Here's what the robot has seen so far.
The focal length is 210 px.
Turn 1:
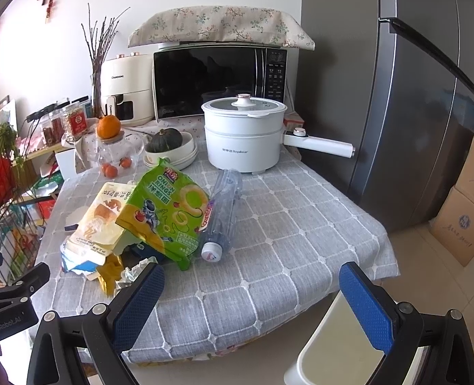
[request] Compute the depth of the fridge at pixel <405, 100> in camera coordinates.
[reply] 16.0 inches
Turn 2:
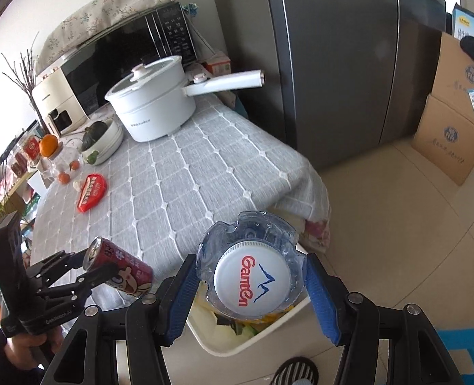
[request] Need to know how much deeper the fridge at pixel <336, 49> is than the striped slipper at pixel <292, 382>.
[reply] 3.0 inches
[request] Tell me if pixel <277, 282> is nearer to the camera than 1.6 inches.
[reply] No
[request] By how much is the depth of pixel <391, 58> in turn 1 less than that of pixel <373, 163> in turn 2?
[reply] 14.5 inches
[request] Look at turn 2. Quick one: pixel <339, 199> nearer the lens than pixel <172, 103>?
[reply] No
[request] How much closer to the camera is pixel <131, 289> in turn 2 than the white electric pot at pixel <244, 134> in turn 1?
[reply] 11.3 inches
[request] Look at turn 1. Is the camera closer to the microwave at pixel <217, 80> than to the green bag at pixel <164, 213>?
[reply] No
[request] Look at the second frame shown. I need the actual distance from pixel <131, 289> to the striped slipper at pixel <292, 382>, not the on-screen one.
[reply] 16.5 inches
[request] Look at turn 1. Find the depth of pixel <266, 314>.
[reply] 10.5 inches
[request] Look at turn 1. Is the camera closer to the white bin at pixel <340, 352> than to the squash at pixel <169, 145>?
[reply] Yes
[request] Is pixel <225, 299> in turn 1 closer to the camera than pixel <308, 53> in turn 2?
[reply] Yes
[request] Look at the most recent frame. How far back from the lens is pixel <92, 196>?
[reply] 17.5 inches
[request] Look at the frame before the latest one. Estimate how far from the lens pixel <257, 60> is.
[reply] 23.5 inches
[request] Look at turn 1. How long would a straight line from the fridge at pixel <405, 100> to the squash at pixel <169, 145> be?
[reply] 27.0 inches
